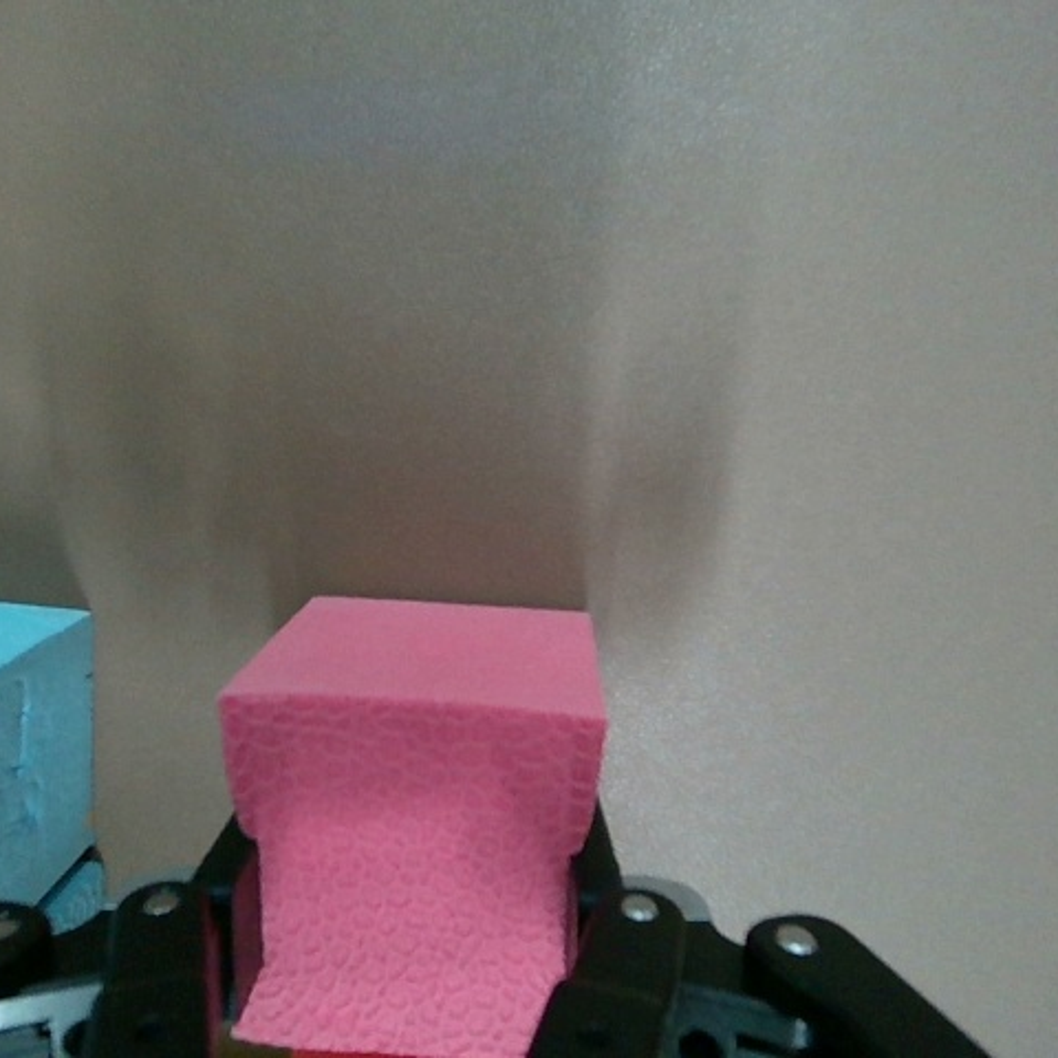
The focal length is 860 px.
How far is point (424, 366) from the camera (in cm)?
17.7
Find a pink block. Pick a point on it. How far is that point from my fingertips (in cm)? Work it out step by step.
Where the fingertips would meet: pixel (422, 861), depth ≈ 16.4 cm
Pink block: pixel (413, 743), depth ≈ 12.5 cm
Forward = object depth - fingertip depth = 12.5 - 16.4 = -3.9 cm
Right of the fingertips ≈ 0.1 cm
Down from the fingertips ≈ -3.2 cm
Distance = sqrt(forward^2 + right^2 + down^2) = sqrt((-3.9)^2 + 0.1^2 + (-3.2)^2) = 5.0 cm
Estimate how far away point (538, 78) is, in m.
0.165
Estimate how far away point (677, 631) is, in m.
0.184
